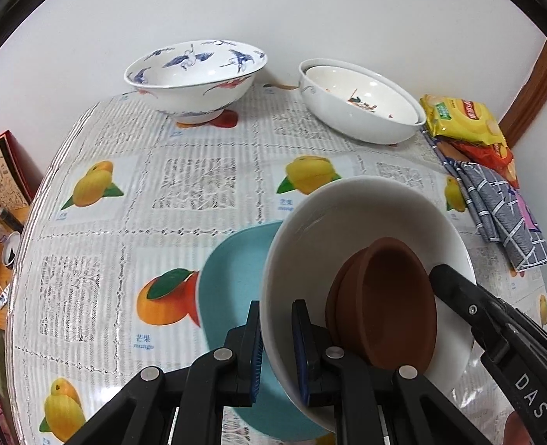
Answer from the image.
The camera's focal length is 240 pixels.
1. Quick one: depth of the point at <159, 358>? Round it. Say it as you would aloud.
Fourteen centimetres.
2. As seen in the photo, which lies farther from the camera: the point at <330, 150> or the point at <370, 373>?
The point at <330, 150>.
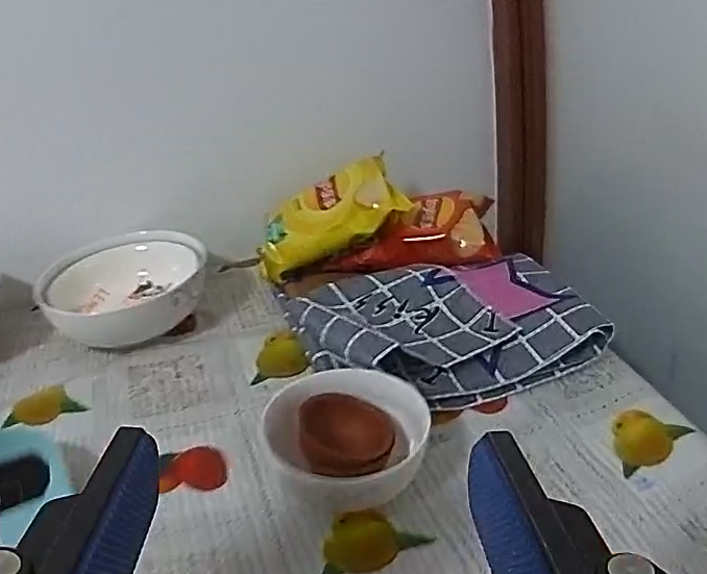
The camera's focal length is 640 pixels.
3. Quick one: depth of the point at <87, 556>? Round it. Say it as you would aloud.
Eight centimetres.
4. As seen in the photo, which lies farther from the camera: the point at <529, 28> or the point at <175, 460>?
The point at <529, 28>.
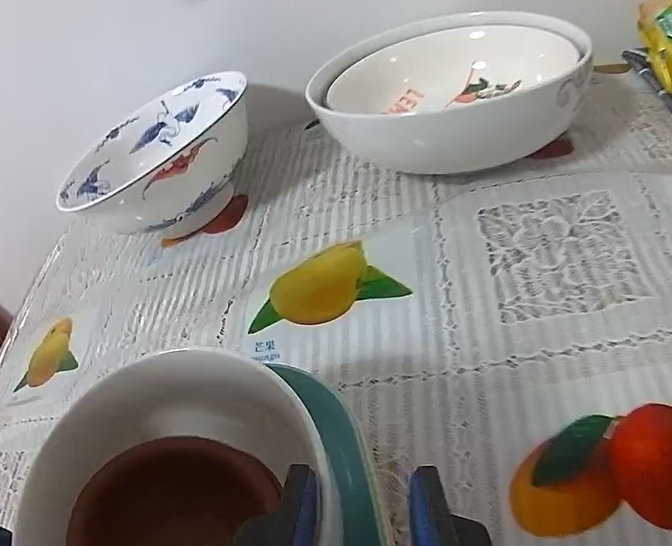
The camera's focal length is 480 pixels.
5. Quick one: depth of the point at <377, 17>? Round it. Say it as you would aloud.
Thirty-eight centimetres.
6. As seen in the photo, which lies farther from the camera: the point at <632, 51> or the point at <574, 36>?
The point at <632, 51>.
